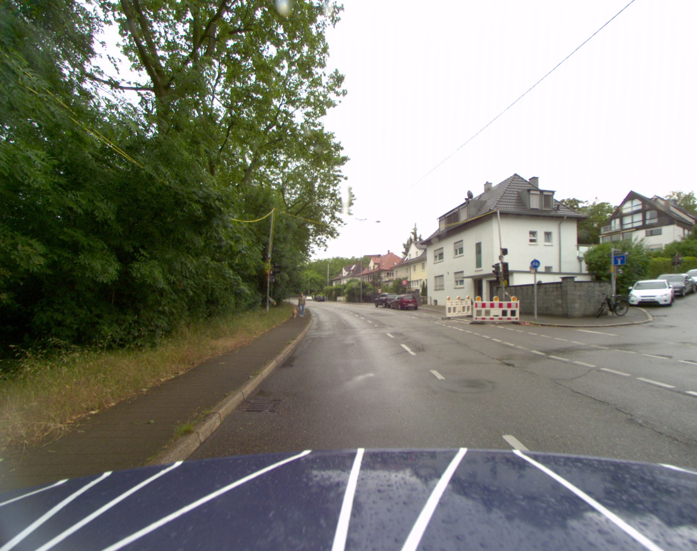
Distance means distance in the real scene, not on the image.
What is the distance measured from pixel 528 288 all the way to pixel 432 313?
24.3 ft

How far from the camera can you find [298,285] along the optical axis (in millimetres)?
28145

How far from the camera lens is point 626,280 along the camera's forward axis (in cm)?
1967

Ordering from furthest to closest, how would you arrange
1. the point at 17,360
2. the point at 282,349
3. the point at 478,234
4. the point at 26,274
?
the point at 478,234 > the point at 282,349 > the point at 17,360 > the point at 26,274

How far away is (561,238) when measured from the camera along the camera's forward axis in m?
24.5

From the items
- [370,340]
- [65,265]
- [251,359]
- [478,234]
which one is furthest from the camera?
[478,234]

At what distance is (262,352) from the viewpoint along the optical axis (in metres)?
8.27

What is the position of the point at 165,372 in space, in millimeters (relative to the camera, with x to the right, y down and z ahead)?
(-3185, 1699, 5318)

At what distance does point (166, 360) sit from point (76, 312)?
2.04 meters

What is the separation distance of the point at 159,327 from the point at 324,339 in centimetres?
538

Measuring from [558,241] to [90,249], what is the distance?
29051 millimetres

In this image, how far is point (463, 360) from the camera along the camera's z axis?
726cm

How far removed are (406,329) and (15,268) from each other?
12067mm

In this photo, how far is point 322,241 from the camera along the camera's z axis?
3052 cm

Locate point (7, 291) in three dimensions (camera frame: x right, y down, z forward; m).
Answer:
(-4.49, 0.23, 4.21)

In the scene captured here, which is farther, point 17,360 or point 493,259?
point 493,259

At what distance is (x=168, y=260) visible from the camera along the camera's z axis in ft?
19.4

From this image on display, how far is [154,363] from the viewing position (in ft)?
18.9

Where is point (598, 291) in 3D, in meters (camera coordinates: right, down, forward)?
(11.85, 0.75, 13.80)

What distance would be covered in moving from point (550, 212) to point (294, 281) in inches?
876

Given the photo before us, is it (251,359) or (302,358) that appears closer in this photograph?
(251,359)

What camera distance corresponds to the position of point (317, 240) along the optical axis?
30.8 m

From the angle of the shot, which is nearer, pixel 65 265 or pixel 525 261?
pixel 65 265
